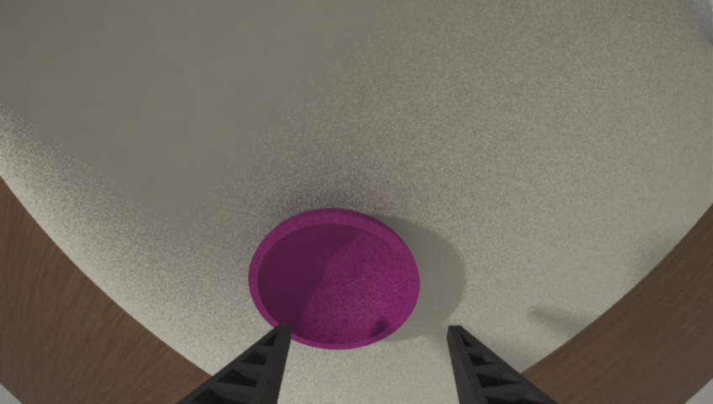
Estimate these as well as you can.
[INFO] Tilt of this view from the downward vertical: 24 deg
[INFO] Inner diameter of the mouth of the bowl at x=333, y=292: 2.9 inches
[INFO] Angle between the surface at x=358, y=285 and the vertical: 62 deg
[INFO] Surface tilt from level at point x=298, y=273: 29 deg
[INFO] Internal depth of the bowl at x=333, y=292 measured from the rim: 1.0 inches
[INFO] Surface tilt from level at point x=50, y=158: 0 deg
